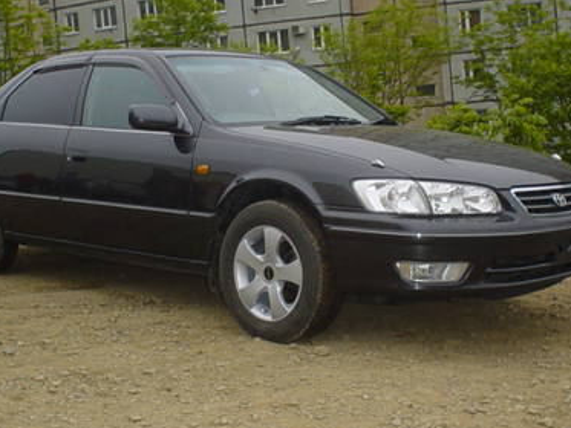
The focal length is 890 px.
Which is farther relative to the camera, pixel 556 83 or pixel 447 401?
pixel 556 83

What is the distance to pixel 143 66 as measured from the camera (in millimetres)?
5655

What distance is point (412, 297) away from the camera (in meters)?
4.37

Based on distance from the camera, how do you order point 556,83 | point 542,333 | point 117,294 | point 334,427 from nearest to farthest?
1. point 334,427
2. point 542,333
3. point 117,294
4. point 556,83

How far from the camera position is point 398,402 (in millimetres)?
3754

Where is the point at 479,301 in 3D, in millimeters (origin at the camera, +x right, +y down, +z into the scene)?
(1238, 560, 5726)

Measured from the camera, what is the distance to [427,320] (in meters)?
5.22

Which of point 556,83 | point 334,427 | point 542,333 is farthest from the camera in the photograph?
point 556,83

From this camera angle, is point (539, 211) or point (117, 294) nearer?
point (539, 211)

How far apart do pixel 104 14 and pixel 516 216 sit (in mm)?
50197

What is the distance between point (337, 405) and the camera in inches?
147

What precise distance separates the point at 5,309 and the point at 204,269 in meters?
1.34

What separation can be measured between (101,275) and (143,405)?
3032 mm

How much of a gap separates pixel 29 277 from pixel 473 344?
3.45 meters

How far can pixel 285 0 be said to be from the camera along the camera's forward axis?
4693 centimetres

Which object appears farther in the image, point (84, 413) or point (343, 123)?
point (343, 123)

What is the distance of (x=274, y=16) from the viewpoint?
47213 mm

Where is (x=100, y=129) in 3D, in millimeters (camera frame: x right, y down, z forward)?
(-1200, -550, 5734)

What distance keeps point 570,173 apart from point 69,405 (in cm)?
300

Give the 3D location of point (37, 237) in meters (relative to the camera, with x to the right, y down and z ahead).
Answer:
(-1.72, 0.16, 6.14)

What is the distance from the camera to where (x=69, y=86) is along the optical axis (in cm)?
614

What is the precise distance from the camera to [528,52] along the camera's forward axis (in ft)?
55.4

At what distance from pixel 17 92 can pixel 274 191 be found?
110 inches
